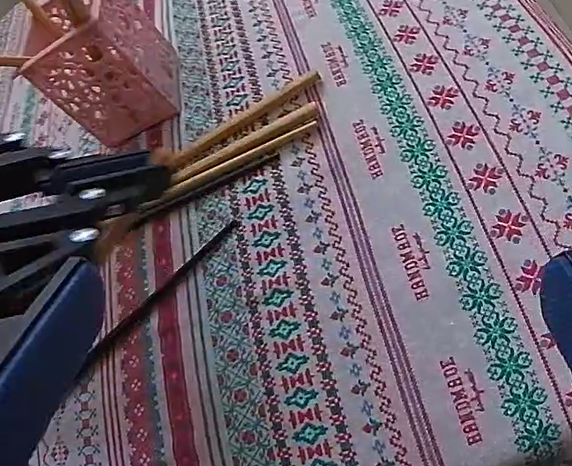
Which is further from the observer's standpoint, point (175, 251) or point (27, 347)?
point (175, 251)

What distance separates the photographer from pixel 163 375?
28.7 cm

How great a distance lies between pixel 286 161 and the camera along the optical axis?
31.1 cm

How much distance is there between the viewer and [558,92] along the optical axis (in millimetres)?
246

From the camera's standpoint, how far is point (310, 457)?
0.768 feet

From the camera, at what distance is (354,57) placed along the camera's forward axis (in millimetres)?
321

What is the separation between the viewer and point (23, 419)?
8.1cm

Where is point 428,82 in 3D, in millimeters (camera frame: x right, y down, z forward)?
(80, -83, 288)

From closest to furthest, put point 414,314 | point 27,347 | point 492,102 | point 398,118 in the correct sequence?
1. point 27,347
2. point 414,314
3. point 492,102
4. point 398,118

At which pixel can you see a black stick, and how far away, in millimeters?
[165, 291], 311 millimeters

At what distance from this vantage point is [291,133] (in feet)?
1.024

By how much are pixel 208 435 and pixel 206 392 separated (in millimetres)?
23

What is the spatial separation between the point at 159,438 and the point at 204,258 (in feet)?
0.348

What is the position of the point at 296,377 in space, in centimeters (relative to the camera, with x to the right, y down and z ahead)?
(0.4, 6.9, 25.3)

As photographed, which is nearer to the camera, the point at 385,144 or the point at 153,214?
the point at 385,144

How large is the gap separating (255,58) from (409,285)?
0.200 metres

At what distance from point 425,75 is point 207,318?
0.594 feet

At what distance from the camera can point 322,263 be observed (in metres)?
0.274
